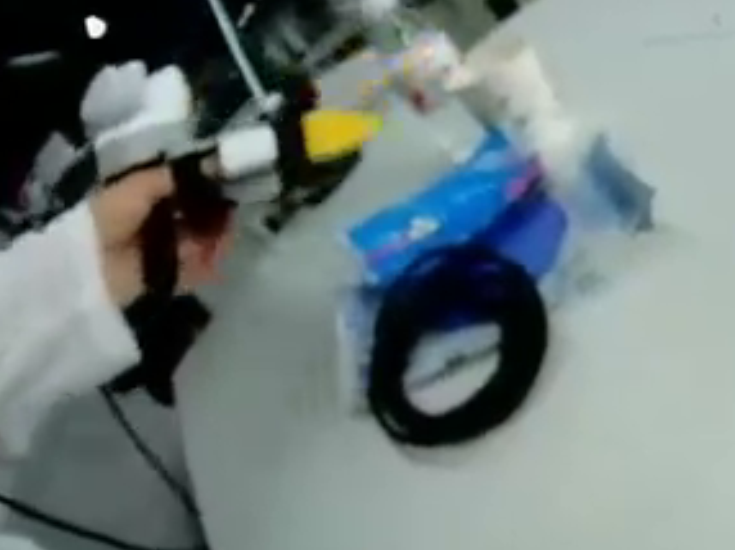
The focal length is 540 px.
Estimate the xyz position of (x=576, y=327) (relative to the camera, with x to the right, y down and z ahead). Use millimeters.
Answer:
(98, 24, 242)

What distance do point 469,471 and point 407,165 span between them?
16.55 inches

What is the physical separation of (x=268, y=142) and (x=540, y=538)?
0.256 m

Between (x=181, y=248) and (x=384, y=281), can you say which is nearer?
(x=384, y=281)

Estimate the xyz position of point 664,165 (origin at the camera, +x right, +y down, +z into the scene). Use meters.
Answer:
(0.167, -0.070, 0.283)

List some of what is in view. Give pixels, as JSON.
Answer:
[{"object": "coiled black cable", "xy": [453, 343]}]

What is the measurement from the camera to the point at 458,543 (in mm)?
206

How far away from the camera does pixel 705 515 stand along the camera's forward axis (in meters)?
0.138

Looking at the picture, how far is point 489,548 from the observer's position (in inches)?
7.58

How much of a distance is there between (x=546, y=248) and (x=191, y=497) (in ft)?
1.193

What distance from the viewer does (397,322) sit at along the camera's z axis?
30.7 cm

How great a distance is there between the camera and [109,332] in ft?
0.977

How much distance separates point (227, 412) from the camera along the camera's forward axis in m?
0.492

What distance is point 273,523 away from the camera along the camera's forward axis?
1.047ft

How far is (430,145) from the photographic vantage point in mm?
597

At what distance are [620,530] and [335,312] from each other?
324 mm

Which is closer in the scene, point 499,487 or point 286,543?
point 499,487
